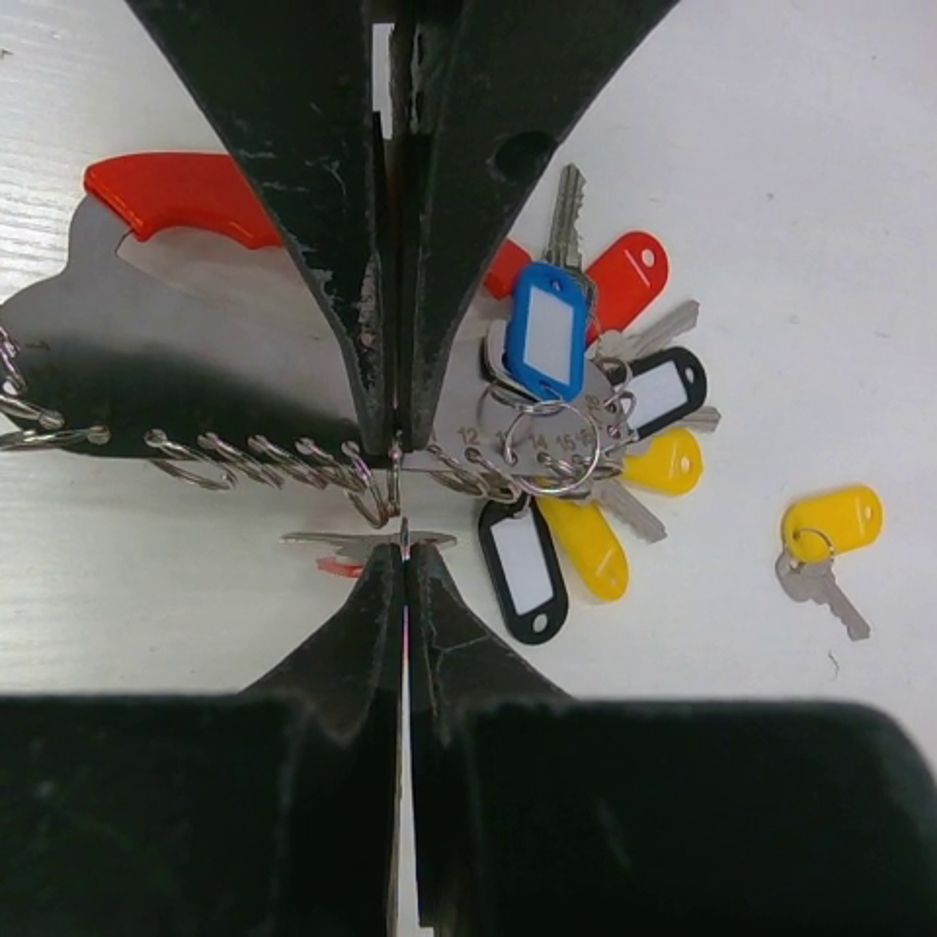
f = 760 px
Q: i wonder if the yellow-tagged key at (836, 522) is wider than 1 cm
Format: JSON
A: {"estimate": true}
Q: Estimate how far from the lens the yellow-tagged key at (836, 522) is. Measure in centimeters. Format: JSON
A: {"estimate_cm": 26.7}
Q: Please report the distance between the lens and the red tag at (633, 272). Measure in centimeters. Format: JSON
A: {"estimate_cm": 23.4}
